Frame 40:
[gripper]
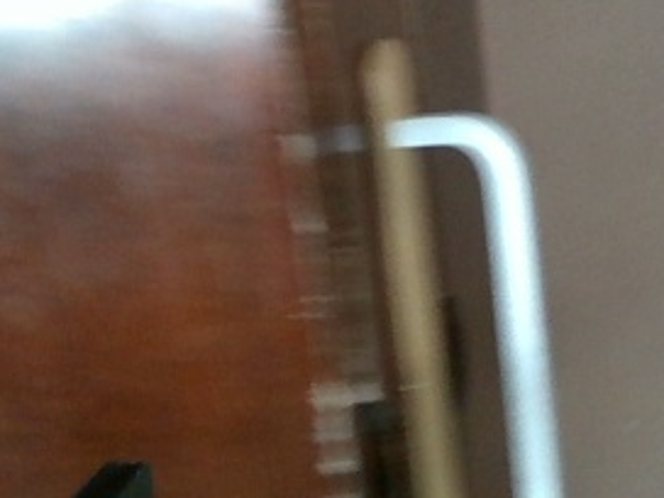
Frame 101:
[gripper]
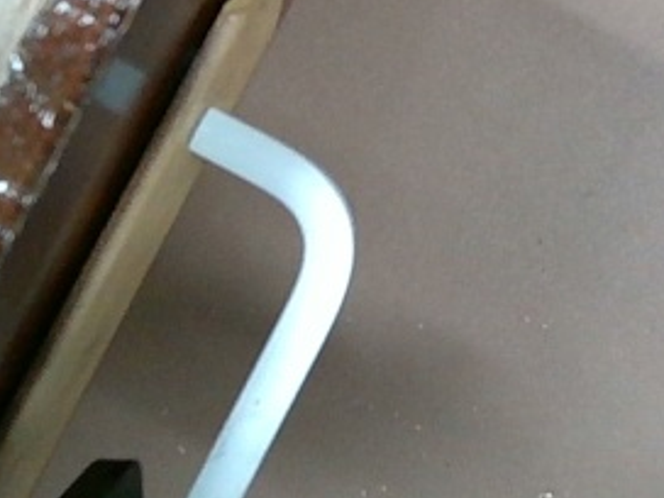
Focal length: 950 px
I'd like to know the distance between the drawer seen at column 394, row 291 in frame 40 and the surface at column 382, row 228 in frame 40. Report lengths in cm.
1.8

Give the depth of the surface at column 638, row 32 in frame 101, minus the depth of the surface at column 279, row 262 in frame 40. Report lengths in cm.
6.5

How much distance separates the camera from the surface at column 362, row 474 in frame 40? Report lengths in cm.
22.2

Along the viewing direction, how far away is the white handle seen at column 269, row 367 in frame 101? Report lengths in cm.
13.8

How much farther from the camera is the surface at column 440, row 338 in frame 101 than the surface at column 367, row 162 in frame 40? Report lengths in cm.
5.2

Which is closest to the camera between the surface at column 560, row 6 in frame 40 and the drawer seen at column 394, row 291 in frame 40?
drawer seen at column 394, row 291 in frame 40

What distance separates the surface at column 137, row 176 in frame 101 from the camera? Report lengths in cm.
14.5

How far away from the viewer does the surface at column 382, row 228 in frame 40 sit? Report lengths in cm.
24.0

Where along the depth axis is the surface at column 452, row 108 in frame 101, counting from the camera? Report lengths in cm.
27.8

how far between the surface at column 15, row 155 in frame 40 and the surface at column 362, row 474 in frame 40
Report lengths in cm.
10.4

